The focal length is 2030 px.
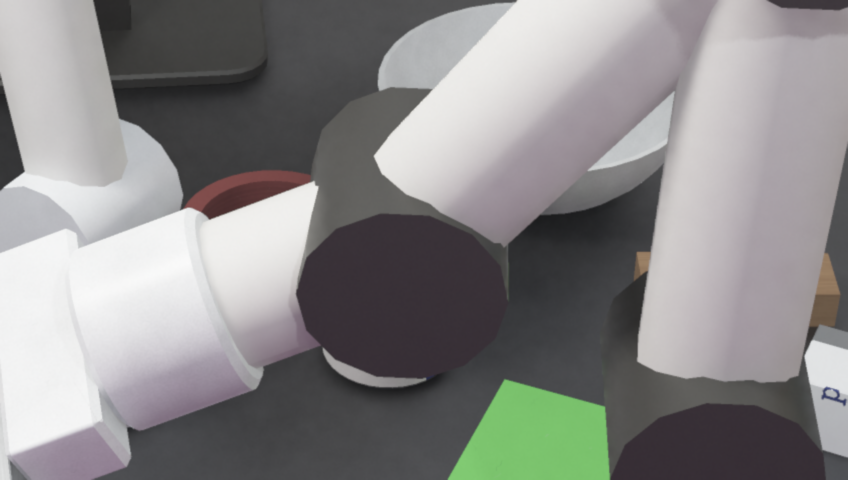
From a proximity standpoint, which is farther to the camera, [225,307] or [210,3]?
[210,3]

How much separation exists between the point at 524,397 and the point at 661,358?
0.987ft

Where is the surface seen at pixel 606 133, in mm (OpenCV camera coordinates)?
(60, -35, 664)

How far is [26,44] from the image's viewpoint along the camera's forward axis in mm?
868

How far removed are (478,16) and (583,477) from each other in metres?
0.34

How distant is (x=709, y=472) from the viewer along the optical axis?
697mm

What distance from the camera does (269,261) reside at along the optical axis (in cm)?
72.2

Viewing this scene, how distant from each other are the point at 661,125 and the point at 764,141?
1.704 feet

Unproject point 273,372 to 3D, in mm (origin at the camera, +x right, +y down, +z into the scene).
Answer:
(-75, 66, 1011)

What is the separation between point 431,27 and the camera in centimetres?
117.3

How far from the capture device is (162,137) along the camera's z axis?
3.864ft

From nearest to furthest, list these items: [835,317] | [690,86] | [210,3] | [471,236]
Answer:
[690,86] < [471,236] < [835,317] < [210,3]

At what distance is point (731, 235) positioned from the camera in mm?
653

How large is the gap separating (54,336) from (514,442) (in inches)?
11.51

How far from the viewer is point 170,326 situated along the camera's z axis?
71.8cm

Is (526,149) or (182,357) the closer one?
(526,149)

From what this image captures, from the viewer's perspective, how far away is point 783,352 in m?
0.69

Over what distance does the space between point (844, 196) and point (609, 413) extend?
466mm

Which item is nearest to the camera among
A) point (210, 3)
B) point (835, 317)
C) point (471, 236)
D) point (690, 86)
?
point (690, 86)

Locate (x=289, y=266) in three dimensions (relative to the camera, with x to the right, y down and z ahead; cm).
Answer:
(-4.8, 0.9, 72.2)

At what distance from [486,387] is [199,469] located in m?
0.15

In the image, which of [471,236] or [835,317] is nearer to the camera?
[471,236]

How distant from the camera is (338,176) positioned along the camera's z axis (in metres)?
0.72
